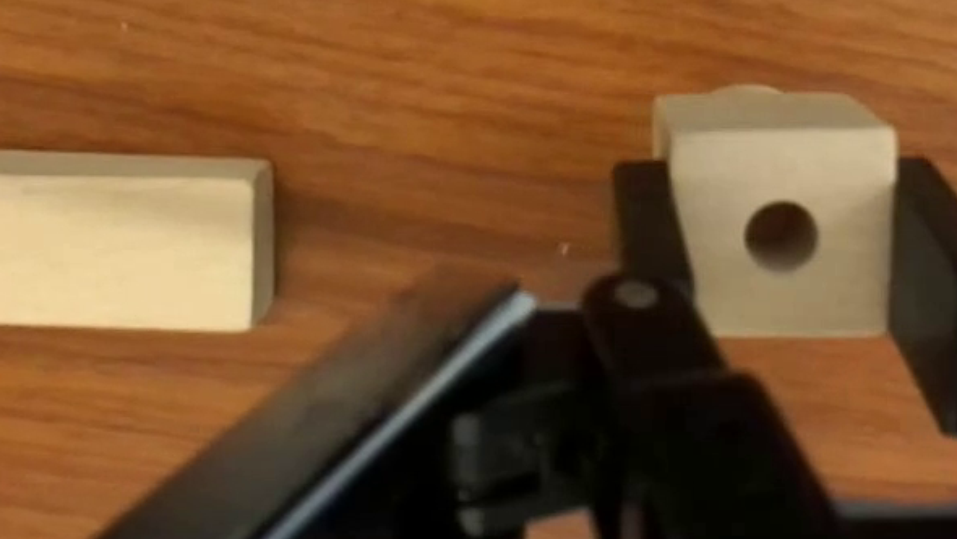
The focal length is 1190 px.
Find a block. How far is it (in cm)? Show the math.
Position in the image: (65, 239)
Edges: (87, 327), (92, 155)
Apparent size = √((92 - 87)² + (327 - 155)²) = 172 px
Real size ≈ 3.1 cm
Depth = focal length × real size / apparent size = 1190 × 3.1 / 172 = 21.4 cm
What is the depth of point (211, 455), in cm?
10.0
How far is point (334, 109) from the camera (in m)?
0.222
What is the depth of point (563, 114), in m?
0.222
